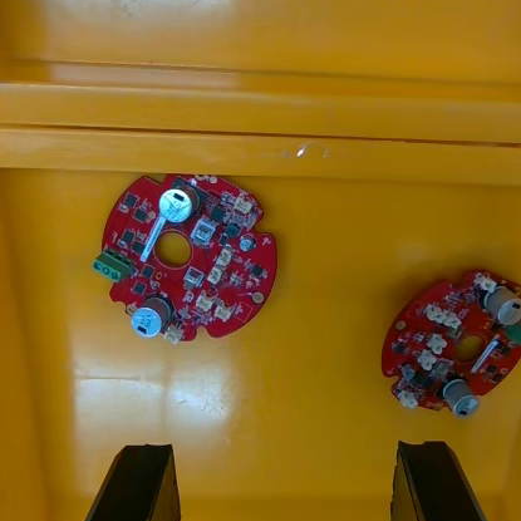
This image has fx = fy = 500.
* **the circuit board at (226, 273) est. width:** 9.1cm
